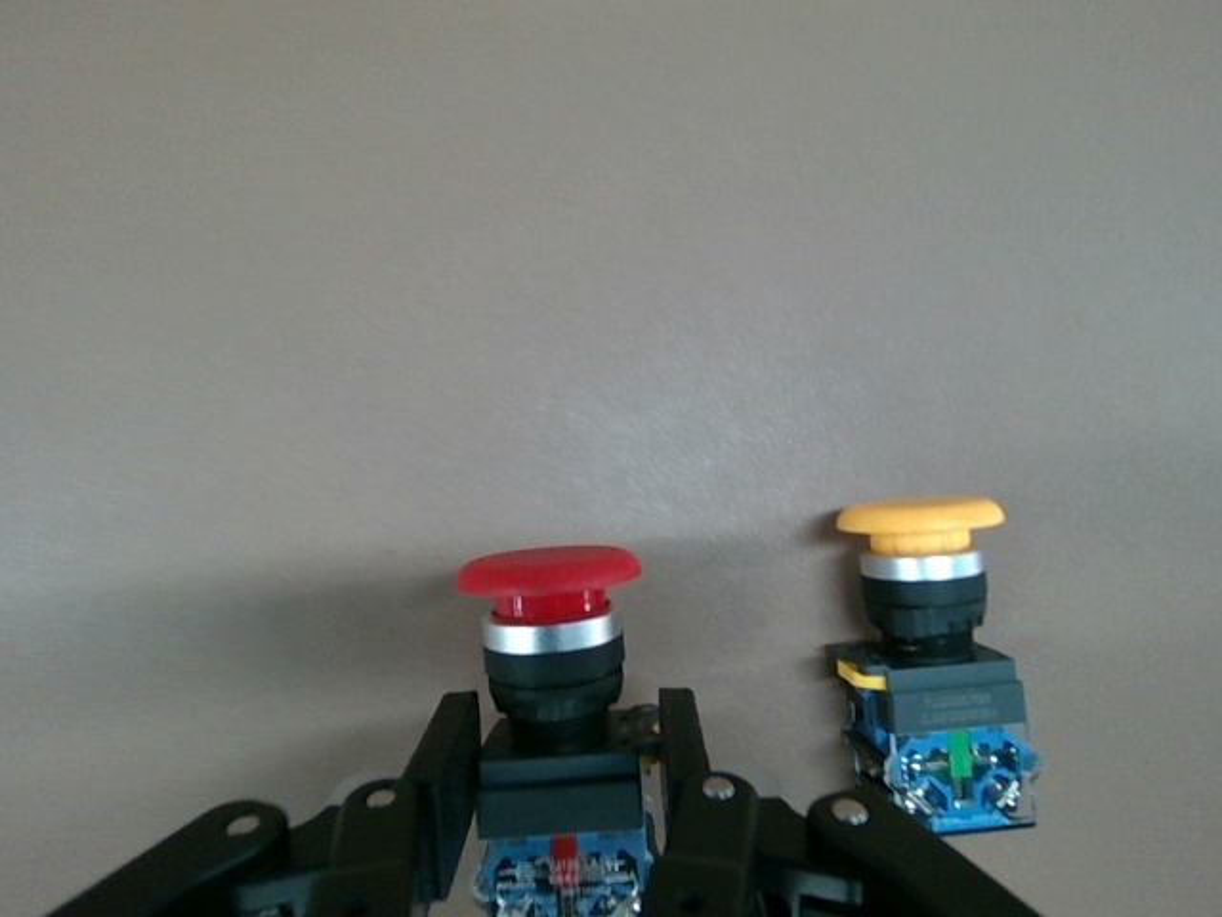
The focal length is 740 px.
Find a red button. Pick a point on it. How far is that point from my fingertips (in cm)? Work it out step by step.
Where the fingertips would meet: at (566, 730), depth ~ 16.4 cm
Red button: at (548, 574), depth ~ 14.5 cm
Forward = object depth - fingertip depth = 14.5 - 16.4 = -1.9 cm
Right of the fingertips ~ -0.2 cm
Down from the fingertips ~ -3.8 cm
Distance = sqrt(forward**2 + right**2 + down**2) = sqrt((-1.9)**2 + (-0.2)**2 + (-3.8)**2) = 4.3 cm
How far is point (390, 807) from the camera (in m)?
0.113
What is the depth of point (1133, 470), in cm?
20.5
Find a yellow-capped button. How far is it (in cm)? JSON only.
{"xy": [919, 520], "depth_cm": 17.3}
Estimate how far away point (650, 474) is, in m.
0.198
